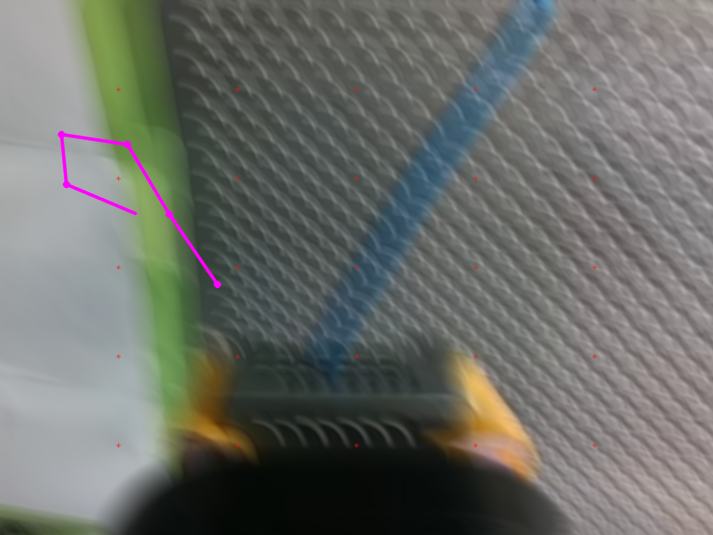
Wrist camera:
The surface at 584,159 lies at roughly 41 centimeters from the camera.
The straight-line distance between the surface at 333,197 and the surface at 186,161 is 10 centimeters.
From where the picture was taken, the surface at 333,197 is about 45 centimeters away.
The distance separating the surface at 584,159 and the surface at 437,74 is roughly 10 centimeters.
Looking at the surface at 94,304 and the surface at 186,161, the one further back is the surface at 94,304.
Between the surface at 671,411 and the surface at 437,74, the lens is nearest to the surface at 437,74.
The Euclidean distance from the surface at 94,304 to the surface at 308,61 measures 28 centimeters.
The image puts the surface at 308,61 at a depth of 41 centimeters.
